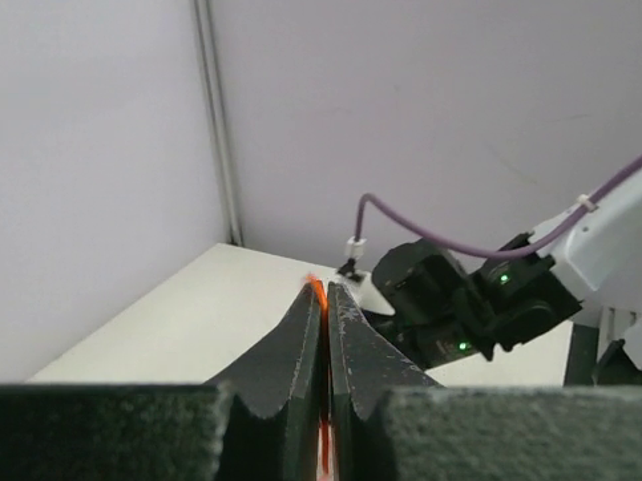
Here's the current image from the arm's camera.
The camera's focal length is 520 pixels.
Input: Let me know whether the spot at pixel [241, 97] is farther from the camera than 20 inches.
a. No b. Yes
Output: b
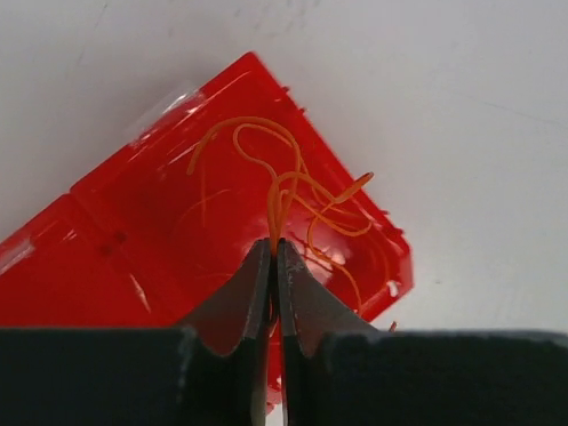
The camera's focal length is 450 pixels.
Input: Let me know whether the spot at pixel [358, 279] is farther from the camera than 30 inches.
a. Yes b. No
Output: b
